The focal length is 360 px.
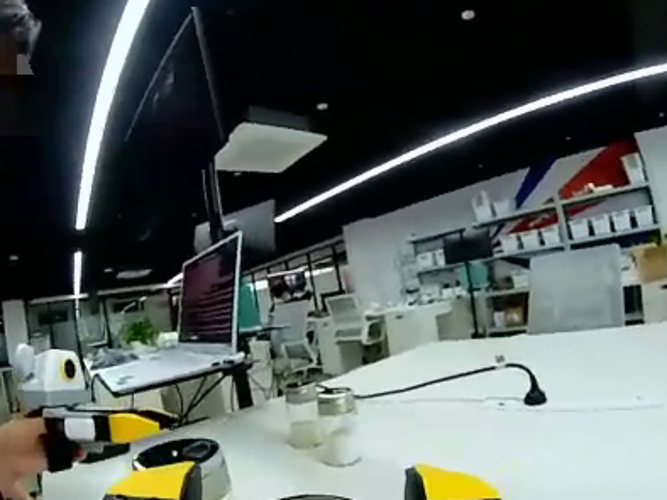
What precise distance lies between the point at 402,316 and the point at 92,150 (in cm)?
329.8

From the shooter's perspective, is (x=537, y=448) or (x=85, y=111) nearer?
(x=537, y=448)

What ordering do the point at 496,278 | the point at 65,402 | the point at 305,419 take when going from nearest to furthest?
1. the point at 65,402
2. the point at 305,419
3. the point at 496,278

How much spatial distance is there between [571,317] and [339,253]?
482.7cm

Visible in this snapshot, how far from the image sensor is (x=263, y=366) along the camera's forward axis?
2.118m

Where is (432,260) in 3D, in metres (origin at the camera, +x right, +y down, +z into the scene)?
(1.524, 0.127, 5.365)

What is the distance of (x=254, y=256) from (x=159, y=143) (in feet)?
4.211

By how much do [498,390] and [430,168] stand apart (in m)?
4.924

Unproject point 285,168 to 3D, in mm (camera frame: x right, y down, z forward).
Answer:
(-527, -924, 3931)

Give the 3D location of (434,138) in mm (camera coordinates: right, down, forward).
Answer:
(1133, -1281, 3788)

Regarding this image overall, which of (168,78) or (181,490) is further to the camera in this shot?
(168,78)

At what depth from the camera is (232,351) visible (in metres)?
0.638

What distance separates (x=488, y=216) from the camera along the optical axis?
4.968m

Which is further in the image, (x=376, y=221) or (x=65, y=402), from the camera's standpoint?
(x=376, y=221)

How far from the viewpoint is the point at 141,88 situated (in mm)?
2274

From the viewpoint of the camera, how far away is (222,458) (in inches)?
6.59

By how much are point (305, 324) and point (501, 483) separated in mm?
2712

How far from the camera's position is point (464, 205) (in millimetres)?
5233

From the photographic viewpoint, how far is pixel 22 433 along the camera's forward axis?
21.1cm

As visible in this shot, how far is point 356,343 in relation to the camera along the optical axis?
3.837 metres

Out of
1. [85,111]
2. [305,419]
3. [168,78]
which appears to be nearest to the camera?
[305,419]

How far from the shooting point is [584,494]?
0.194 m

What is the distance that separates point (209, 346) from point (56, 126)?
9.584 feet
